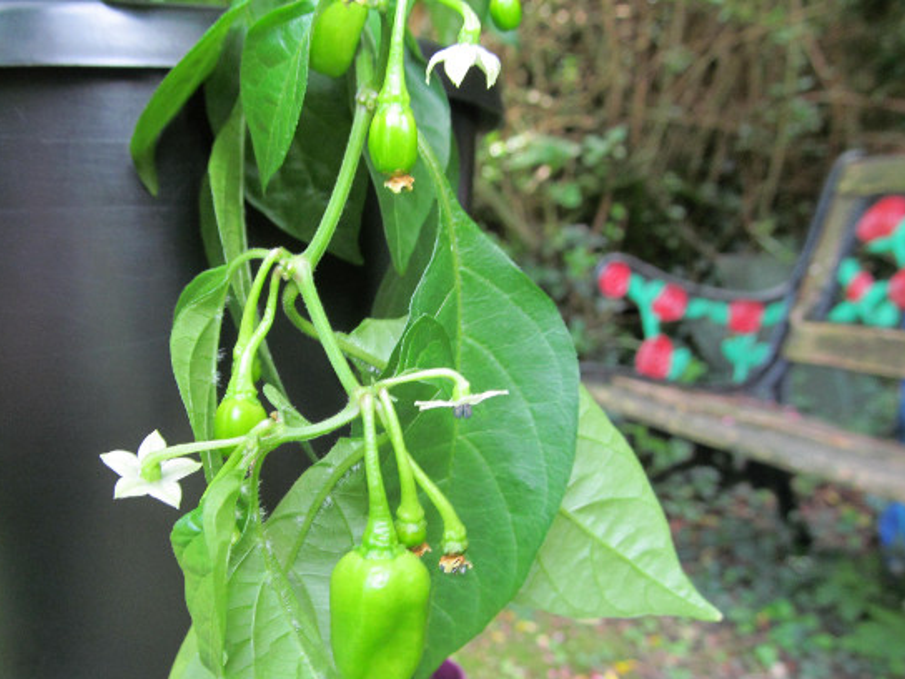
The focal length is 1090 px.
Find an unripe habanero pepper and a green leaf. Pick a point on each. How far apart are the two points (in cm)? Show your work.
Unripe habanero pepper: pixel (376, 591), depth ~ 21.2 cm
Green leaf: pixel (501, 428), depth ~ 24.1 cm
Difference across the image ~ 4.1 cm
Depth difference = 24.1 - 21.2 = 2.9 cm
Distance = sqrt(difference across the image**2 + depth difference**2) = sqrt(4.1**2 + 2.9**2) = 5.0 cm
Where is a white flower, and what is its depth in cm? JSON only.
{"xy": [143, 485], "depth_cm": 22.8}
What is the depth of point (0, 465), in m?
0.270
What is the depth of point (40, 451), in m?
0.271
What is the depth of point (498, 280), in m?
0.246
